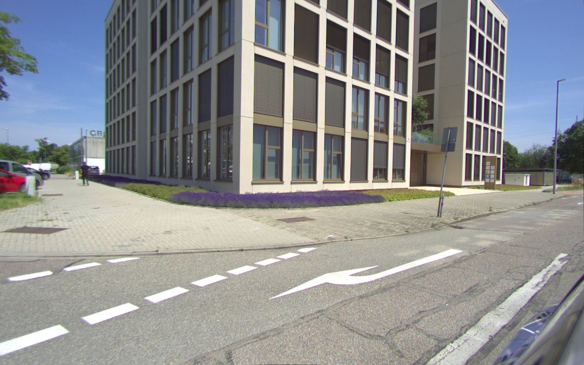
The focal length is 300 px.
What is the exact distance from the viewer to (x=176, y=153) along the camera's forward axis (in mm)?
22920

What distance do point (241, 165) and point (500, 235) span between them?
11.1m

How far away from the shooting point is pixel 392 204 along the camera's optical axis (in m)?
15.2

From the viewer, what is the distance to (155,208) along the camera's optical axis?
37.7 ft

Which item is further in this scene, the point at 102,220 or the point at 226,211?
the point at 226,211

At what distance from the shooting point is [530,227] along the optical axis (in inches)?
383

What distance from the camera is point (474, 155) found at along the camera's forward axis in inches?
1400

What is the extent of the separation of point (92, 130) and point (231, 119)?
58.1 m

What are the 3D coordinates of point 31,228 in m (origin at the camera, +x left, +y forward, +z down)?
(6.58, 7.75, 1.22)

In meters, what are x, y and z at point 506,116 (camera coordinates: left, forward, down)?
(-30.74, 42.52, -8.43)

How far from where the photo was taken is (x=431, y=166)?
3652cm

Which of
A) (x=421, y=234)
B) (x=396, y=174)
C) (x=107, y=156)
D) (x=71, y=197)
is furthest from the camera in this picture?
(x=107, y=156)

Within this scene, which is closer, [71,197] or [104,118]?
[71,197]

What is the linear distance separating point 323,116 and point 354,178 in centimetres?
517

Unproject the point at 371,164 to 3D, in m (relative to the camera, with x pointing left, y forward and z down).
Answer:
(-6.20, 22.47, -1.03)

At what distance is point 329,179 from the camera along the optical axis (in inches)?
785

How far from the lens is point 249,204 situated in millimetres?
11962

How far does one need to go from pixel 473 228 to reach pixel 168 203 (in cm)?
1156

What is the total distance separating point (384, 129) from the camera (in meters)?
24.3

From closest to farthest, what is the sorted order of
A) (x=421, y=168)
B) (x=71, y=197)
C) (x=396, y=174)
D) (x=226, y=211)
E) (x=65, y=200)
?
(x=226, y=211) < (x=65, y=200) < (x=71, y=197) < (x=396, y=174) < (x=421, y=168)

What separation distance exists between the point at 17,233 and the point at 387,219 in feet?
35.6

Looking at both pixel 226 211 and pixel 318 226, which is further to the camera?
pixel 226 211

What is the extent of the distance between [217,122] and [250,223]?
991 centimetres
